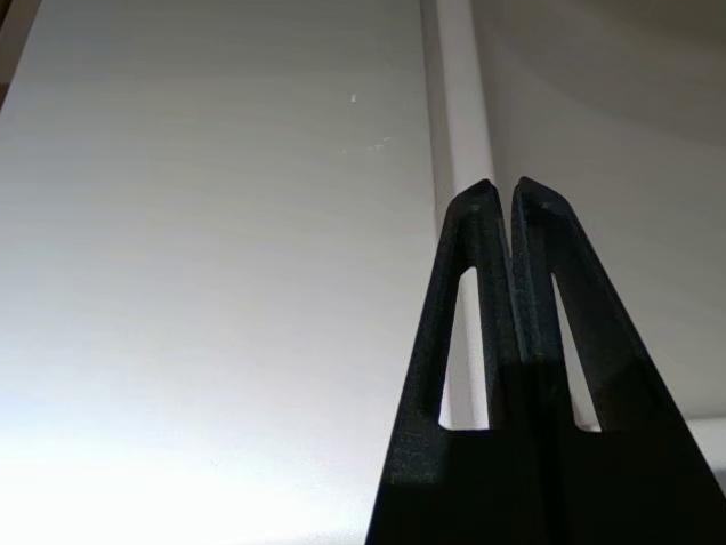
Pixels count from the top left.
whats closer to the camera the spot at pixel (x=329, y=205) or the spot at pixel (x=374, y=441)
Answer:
the spot at pixel (x=374, y=441)
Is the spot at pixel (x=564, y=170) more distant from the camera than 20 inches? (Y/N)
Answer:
N
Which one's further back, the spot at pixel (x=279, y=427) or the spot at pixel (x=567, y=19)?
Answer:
the spot at pixel (x=567, y=19)
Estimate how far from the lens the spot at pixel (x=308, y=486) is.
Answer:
10.5 inches
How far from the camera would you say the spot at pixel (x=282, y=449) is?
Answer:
10.8 inches
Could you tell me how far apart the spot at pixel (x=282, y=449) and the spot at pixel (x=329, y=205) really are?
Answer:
4.6 inches
